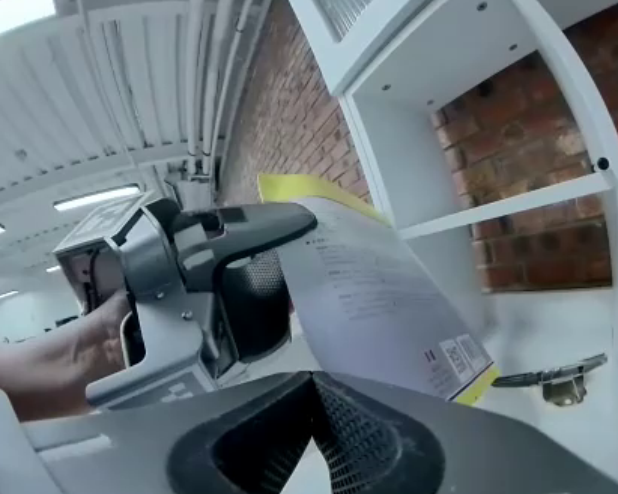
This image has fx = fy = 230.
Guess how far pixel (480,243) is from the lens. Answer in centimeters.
approximately 46.1 cm

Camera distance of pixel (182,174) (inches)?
approximately 123.6 in

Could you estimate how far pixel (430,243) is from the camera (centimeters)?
approximately 34.2 cm

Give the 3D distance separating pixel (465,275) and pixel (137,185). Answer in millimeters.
approximately 3707 mm

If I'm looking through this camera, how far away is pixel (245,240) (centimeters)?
approximately 15.2 cm

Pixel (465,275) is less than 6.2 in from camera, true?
no

